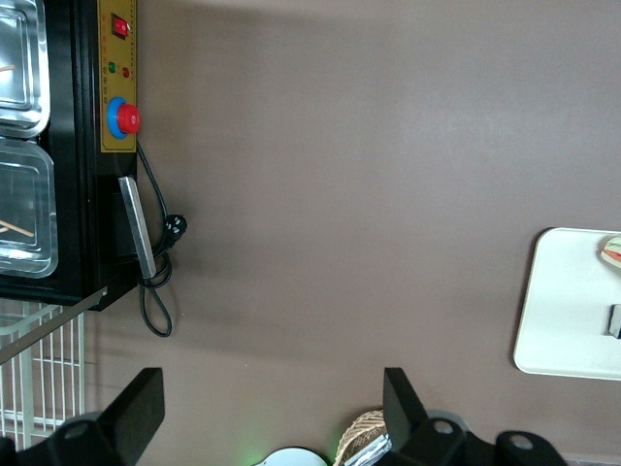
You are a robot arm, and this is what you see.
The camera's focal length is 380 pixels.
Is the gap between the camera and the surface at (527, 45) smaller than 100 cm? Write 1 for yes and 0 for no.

1

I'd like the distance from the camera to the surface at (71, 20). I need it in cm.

42.3 cm

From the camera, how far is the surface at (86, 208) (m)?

0.472 m

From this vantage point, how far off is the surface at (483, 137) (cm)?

55.3 cm

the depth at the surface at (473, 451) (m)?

0.093 m

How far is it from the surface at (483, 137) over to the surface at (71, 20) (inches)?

21.6 in

